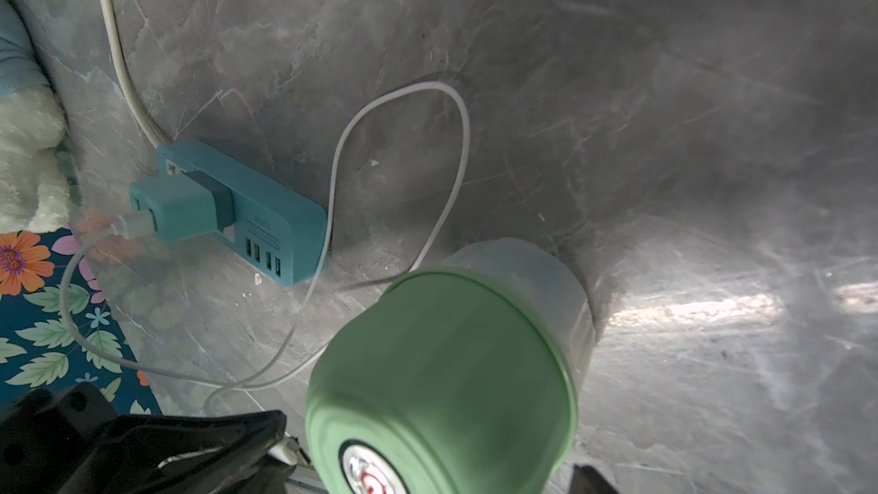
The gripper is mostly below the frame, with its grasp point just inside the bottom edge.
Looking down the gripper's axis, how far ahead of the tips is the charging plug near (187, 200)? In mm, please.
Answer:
About 167mm.
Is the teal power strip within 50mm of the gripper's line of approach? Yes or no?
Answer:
no
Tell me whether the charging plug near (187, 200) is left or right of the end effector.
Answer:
The answer is left.
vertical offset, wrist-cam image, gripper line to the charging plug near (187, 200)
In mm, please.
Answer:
Jog 20mm up.
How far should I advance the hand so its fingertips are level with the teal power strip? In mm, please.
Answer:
165mm ahead.
